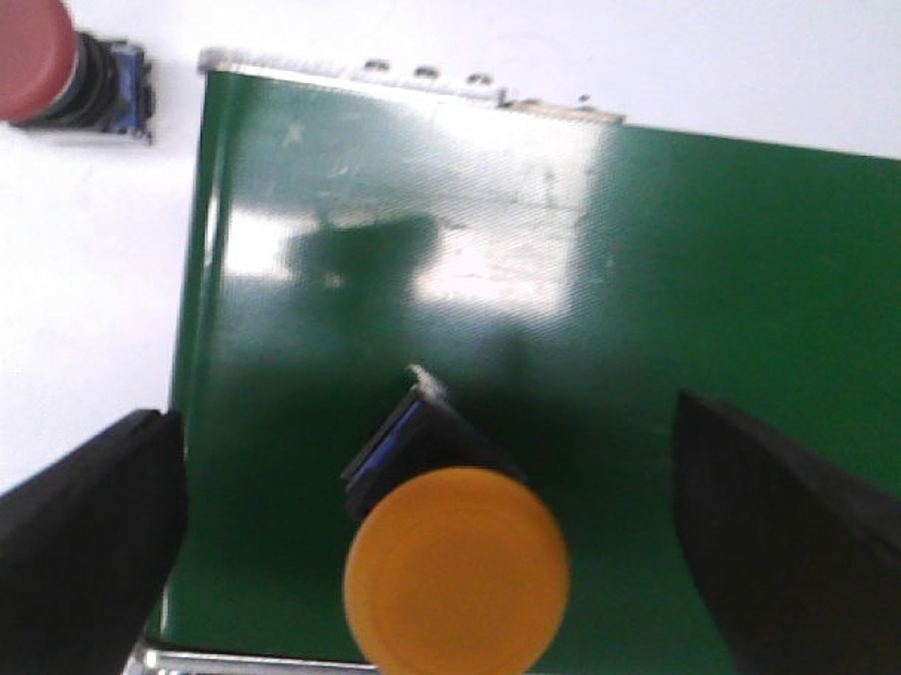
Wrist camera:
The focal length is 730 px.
In the camera image, which way should you not move to go from the yellow button at pixel [457, 562] toward the red button at pixel [12, 28], right or left? -> Right
To help a person at the camera spot the red button at pixel [12, 28], should I tell them it's right or left of the yellow button at pixel [457, 562]? -> Left
Towing the red button at pixel [12, 28] and the yellow button at pixel [457, 562] away from the lens together, is the yellow button at pixel [457, 562] the trailing one? -> Yes
If the items were numbered upward starting from the bottom of the picture, which of the yellow button at pixel [457, 562] or the red button at pixel [12, 28] gets the smaller number? -> The yellow button
